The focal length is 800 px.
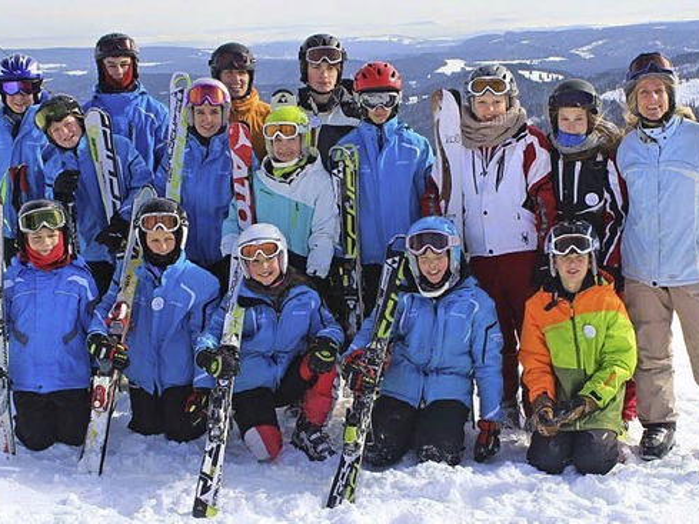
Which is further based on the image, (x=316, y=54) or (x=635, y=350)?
(x=316, y=54)

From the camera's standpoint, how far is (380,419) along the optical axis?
4.59 m

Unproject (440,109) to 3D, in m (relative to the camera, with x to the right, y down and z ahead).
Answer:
(0.57, -0.95, 4.94)

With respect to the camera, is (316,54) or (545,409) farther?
(316,54)

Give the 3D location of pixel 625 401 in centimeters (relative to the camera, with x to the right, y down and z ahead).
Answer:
(171, 87, 490)

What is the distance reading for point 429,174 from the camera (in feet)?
16.4

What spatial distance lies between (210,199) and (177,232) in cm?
52

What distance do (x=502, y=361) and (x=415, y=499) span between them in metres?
1.11

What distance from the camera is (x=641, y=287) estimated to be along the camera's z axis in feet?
15.2

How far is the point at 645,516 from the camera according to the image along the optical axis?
3735mm

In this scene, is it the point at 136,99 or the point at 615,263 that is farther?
the point at 136,99

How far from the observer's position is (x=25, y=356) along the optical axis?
4737 mm

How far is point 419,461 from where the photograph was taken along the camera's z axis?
4.47m

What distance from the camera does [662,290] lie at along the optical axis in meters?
4.60

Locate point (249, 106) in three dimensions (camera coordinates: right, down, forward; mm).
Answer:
(-694, -1081, 5583)

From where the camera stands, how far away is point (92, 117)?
5270 mm

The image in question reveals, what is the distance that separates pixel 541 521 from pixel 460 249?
1579 millimetres

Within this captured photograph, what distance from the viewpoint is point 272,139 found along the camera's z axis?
16.0ft

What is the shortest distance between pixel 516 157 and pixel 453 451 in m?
1.74

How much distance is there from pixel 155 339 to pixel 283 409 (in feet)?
3.55

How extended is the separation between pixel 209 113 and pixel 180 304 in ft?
4.16
